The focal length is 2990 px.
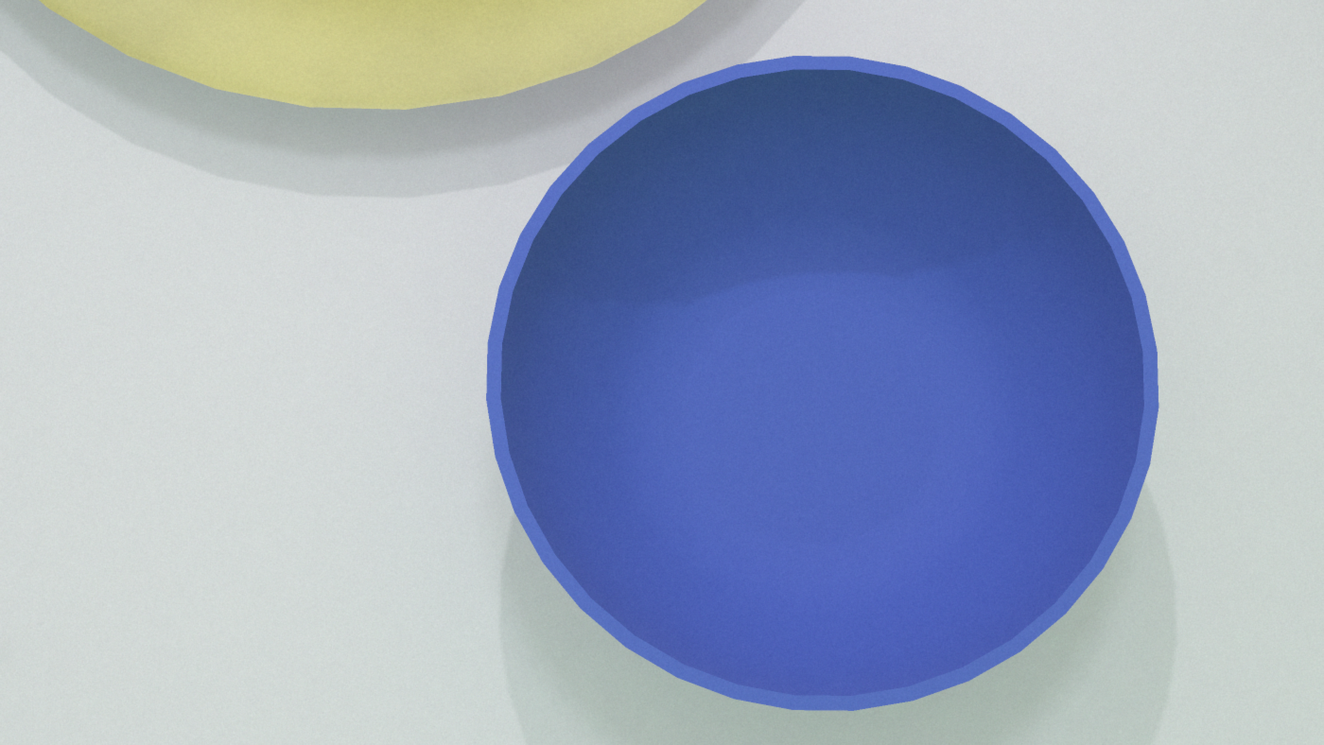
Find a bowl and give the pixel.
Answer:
(822,383)

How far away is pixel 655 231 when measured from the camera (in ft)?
2.123

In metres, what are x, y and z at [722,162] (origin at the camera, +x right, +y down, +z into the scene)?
(0.013, -0.045, 0.645)

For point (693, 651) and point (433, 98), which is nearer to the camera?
point (693, 651)

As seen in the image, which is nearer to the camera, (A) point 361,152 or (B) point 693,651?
(B) point 693,651

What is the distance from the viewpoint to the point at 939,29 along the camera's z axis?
67.6cm

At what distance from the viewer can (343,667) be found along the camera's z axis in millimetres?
643

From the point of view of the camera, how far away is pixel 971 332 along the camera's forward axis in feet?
2.143

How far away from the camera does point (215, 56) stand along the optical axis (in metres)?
0.656

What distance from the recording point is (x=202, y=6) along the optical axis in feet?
2.170

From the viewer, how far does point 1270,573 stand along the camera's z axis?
64.9cm

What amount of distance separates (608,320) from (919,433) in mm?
72

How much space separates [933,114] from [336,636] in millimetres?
170

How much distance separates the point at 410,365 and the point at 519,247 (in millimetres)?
53

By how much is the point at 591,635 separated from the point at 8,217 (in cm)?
16.0

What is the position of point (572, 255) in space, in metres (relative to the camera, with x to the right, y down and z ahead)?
(-0.019, -0.025, 0.633)

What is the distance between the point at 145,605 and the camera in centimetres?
64.5
